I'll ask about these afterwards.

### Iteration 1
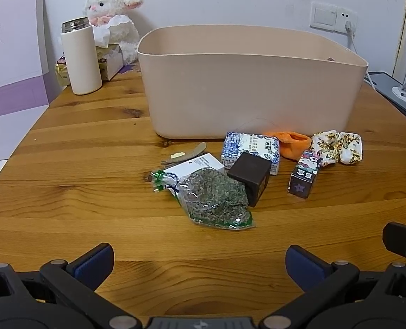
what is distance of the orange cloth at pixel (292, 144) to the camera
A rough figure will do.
Approximately 286 mm.

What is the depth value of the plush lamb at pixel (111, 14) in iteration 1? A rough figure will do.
Approximately 537 mm.

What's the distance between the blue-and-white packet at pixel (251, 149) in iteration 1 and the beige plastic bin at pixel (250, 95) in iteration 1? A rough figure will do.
Approximately 61 mm.


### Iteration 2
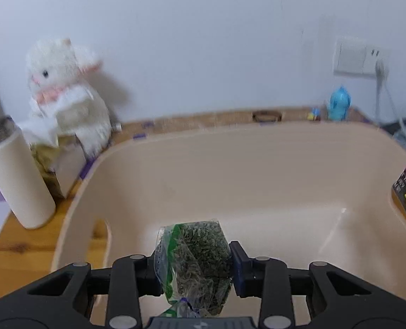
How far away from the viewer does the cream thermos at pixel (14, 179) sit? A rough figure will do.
Approximately 265 mm.


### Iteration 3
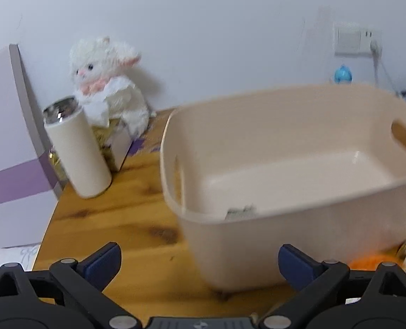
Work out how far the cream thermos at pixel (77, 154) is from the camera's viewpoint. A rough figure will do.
Approximately 348 mm.

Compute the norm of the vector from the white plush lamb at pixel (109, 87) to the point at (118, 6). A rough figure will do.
Approximately 205 mm.


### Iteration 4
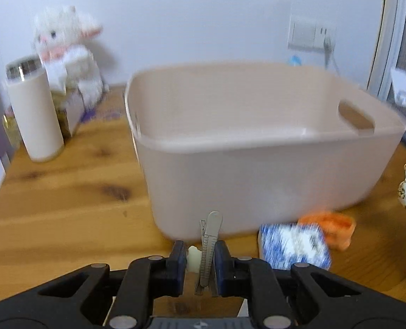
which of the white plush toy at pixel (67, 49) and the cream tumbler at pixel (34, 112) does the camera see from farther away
The white plush toy.

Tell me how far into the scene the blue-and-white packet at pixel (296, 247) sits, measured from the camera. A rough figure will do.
Approximately 216 mm.

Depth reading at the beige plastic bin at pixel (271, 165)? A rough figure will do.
Approximately 190 mm.

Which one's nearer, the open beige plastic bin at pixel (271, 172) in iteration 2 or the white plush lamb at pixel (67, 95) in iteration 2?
The open beige plastic bin.


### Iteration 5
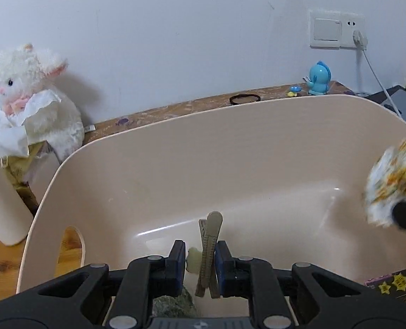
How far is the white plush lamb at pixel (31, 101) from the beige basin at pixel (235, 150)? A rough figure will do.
Approximately 331 mm.

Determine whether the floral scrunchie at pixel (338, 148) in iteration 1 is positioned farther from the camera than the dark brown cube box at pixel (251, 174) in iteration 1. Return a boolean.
True

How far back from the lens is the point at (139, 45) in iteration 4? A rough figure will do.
Approximately 569 mm.

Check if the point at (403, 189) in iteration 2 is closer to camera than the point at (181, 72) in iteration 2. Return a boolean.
True

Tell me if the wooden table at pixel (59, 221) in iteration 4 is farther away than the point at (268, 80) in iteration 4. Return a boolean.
False

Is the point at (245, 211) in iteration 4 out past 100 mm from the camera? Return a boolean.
True

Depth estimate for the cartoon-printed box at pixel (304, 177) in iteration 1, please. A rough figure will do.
Approximately 247 mm.

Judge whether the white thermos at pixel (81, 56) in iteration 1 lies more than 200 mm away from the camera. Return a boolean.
True

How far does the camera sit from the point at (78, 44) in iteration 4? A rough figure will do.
Approximately 444 mm.

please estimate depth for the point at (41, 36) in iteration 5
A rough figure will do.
Approximately 384 mm.

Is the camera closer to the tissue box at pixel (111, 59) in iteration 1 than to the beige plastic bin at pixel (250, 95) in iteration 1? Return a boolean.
False

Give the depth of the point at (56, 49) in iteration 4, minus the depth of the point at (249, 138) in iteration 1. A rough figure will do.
120 mm.

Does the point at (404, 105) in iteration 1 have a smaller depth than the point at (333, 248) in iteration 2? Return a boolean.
False

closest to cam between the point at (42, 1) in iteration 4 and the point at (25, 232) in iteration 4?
The point at (25, 232) in iteration 4.

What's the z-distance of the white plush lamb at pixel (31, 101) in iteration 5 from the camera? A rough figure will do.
Approximately 345 mm.

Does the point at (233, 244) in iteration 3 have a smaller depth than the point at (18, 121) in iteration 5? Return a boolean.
True

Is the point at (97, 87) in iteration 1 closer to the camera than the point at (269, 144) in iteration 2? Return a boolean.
False

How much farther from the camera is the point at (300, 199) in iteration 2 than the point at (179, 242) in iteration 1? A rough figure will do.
74 mm.

